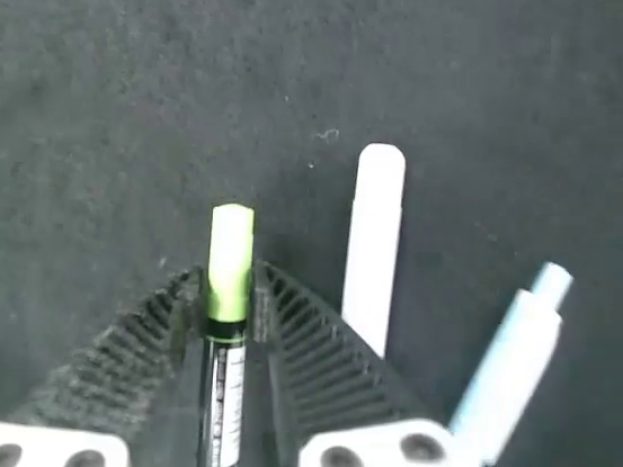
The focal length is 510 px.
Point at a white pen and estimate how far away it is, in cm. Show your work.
Location: (373, 239)
Opposite edges: (347, 246), (396, 252)
Span in pixels = sqrt((396 - 347)^2 + (252 - 246)^2) = 49 px
Actual span ≈ 1.4 cm
Distance = focal length * actual span / span in pixels = 510 * 1.4 / 49 = 14.6 cm
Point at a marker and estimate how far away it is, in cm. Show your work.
Location: (231, 251)
Opposite edges: (204, 344), (244, 346)
Span in pixels = sqrt((244 - 204)^2 + (346 - 344)^2) = 40 px
Actual span ≈ 1.0 cm
Distance = focal length * actual span / span in pixels = 510 * 1.0 / 40 = 12.8 cm
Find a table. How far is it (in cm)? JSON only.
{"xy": [71, 81], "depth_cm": 13.6}
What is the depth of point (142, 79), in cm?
13.6
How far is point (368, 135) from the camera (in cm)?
13.9
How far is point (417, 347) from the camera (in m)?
0.15
